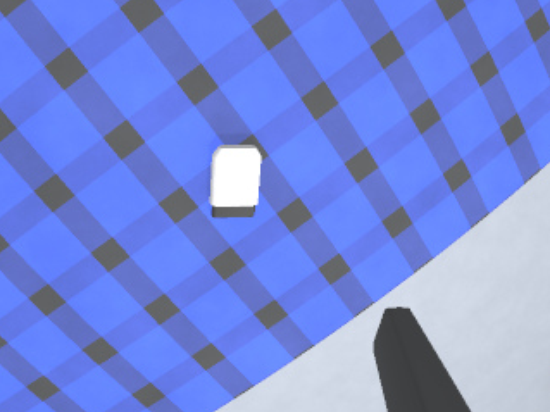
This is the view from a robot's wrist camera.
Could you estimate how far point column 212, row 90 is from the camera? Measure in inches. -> 15.1 in
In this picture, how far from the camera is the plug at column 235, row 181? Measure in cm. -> 40.3 cm
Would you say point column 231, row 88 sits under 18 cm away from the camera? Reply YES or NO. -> NO
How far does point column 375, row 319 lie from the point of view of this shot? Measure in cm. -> 139.1 cm
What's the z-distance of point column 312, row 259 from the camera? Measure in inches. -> 17.9 in
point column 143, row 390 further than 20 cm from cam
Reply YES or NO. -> YES
